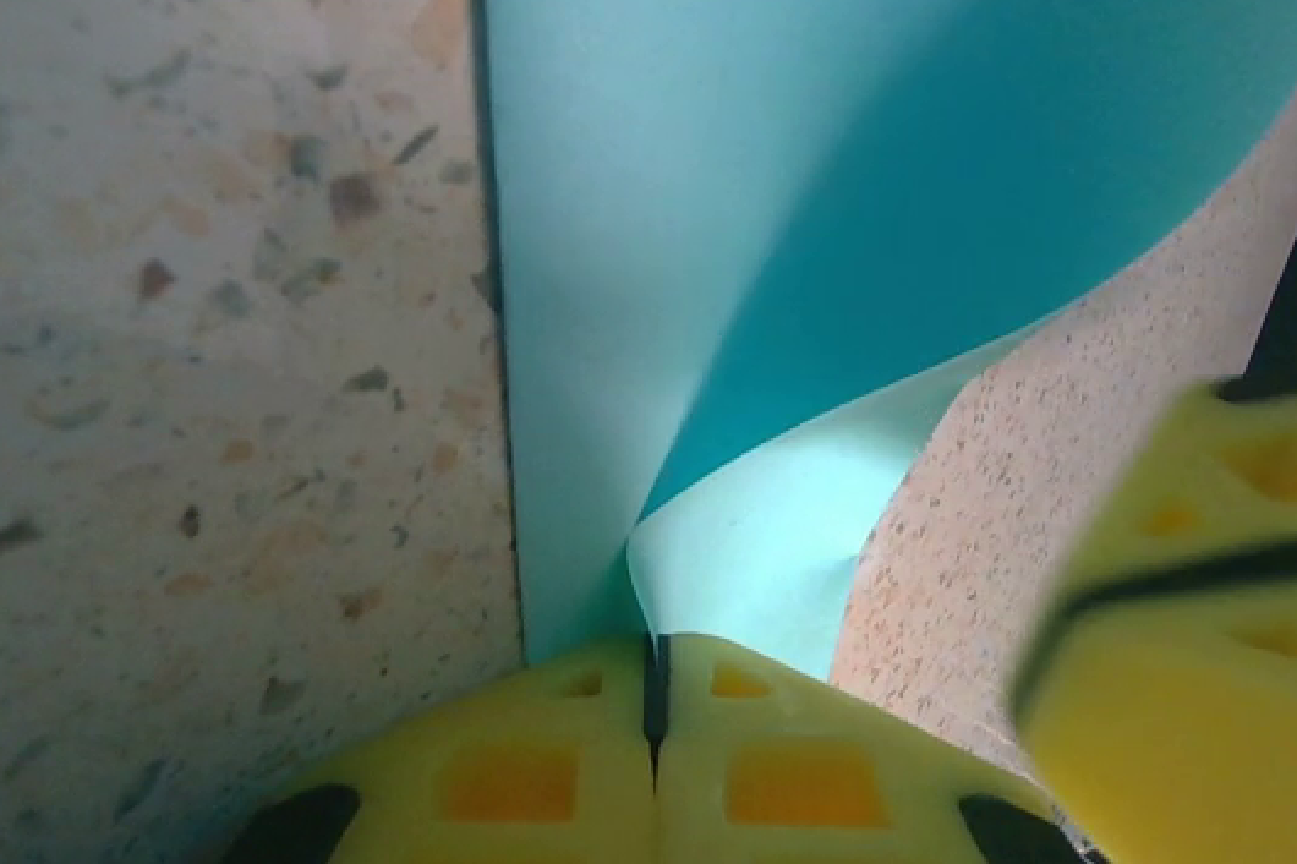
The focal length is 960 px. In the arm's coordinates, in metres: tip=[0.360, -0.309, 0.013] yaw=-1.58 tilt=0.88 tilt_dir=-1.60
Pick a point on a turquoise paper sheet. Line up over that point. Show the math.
Turquoise paper sheet: pixel (825, 138)
Spot straight below the gripper: (627, 665)
Error right in the picture ≈ 0.022 m
Error up in the picture ≈ 0.050 m
Picture right, in the arm's axes = (cos(yaw), sin(yaw)) = (cos(-1.58), sin(-1.58)) = (-0.009, -1.000)
Picture up, in the arm's axes = (-sin(yaw), cos(yaw)) = (1.000, -0.009)
Move = error right × picture right + error up × picture up = 0.022 × (-0.009, -1.000) + 0.050 × (1.000, -0.009) = (0.050, -0.022) m
Target = tip + move = (0.360, -0.309) + (0.050, -0.022) = (0.410, -0.331) m
Distance to move = √(0.050² + (-0.022)²) = 0.055 m
Lined up before the move (within 0.02 m)? 0.055 ≥ 0.02, so no
